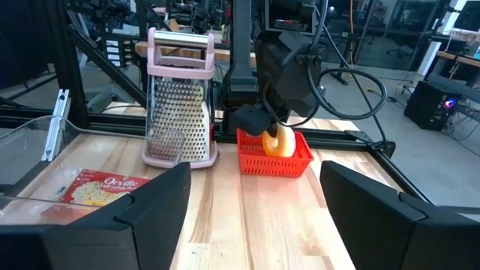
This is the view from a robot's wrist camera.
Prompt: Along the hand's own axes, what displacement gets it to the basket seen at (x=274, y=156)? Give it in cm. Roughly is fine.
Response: Move 6 cm right, 17 cm down and 36 cm forward.

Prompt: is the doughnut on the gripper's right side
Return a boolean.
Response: True

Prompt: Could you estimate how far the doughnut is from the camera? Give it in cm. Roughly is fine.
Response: Somewhere near 49 cm.

